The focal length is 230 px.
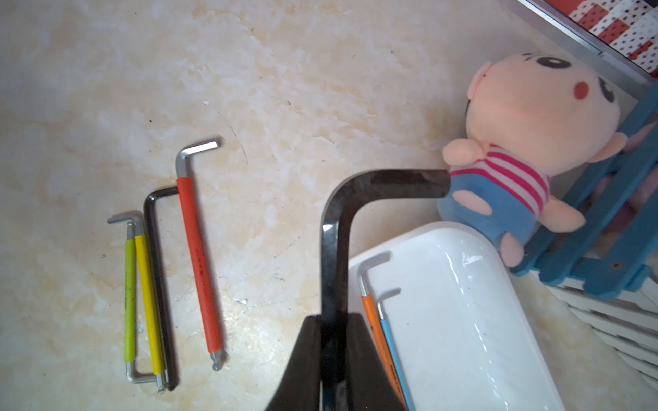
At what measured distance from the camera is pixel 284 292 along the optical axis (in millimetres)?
260

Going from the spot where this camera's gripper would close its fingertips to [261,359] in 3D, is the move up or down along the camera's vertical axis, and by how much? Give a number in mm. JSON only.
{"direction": "down", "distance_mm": 108}

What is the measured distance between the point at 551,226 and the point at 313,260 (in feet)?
0.758

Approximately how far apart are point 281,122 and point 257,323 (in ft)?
0.714

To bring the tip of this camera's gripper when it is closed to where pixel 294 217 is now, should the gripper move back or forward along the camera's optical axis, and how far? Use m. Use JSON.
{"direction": "forward", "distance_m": 0.173}

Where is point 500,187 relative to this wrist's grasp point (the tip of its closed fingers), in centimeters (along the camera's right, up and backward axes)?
(14.0, 6.4, -10.0)

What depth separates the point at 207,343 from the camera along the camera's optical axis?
245mm

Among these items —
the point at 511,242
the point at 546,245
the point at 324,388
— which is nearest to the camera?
the point at 324,388

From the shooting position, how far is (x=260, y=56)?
0.287 metres

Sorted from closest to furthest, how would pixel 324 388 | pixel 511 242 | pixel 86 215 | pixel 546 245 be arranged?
pixel 324 388 → pixel 511 242 → pixel 546 245 → pixel 86 215

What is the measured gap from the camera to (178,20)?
0.289 metres

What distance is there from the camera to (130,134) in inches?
10.85

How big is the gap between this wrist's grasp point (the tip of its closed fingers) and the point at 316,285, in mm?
171

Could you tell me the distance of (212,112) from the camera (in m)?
0.279

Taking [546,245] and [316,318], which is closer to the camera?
[316,318]

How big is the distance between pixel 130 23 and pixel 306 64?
228mm

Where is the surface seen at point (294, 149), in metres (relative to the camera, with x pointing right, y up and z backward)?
(-0.041, 0.060, -0.276)

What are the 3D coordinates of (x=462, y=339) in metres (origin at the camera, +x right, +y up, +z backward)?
(0.146, -0.138, -0.251)

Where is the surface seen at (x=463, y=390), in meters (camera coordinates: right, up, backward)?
(0.144, -0.187, -0.246)

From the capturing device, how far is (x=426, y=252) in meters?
0.260

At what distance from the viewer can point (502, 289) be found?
204 mm

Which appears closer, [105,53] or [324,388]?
[324,388]

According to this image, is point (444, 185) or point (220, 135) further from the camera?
point (220, 135)

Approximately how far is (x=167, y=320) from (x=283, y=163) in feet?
0.686

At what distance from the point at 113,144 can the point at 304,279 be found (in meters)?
0.272

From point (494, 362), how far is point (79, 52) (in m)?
0.588

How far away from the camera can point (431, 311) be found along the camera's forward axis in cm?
25.4
